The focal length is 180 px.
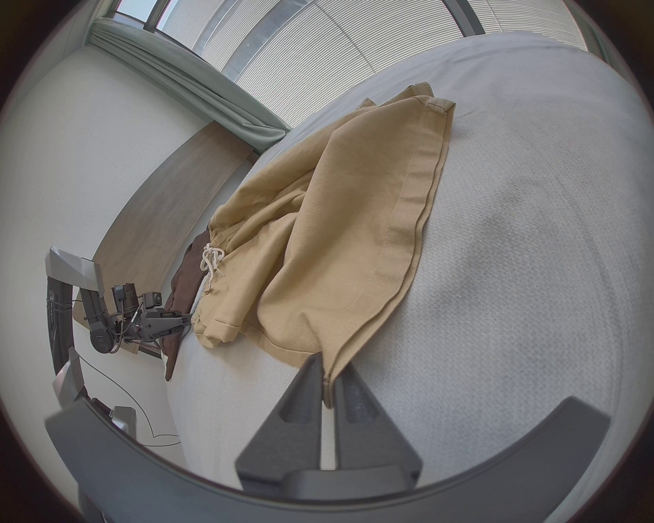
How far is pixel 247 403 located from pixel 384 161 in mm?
210

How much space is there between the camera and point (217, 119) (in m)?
0.853

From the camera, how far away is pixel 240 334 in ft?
0.543

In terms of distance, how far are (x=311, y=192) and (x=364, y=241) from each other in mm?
48

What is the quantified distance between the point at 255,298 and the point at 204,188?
3.664 feet

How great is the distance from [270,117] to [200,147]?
502 mm

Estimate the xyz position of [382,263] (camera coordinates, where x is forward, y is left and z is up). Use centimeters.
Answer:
(9.4, -3.1, -0.1)

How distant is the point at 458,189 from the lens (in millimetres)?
85

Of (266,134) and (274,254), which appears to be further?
(266,134)

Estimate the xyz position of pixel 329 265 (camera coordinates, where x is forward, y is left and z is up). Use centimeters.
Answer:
(11.5, -0.2, -0.2)

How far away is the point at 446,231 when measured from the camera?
8.0 cm

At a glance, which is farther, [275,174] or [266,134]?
[266,134]

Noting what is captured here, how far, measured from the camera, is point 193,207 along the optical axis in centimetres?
83.5

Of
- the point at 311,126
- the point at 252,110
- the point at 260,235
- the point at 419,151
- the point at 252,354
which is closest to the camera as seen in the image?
the point at 419,151

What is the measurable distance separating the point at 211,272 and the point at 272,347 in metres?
0.264

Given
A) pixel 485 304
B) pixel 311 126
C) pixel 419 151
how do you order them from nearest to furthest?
pixel 485 304, pixel 419 151, pixel 311 126

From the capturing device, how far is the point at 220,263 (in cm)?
30.6

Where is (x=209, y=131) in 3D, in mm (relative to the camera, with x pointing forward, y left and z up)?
(912, 815, 911)

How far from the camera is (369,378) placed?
7.2cm

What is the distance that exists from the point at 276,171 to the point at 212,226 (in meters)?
0.239

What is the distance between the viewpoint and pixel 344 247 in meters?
0.113

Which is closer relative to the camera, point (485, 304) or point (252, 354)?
point (485, 304)

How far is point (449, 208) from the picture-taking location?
8.4cm
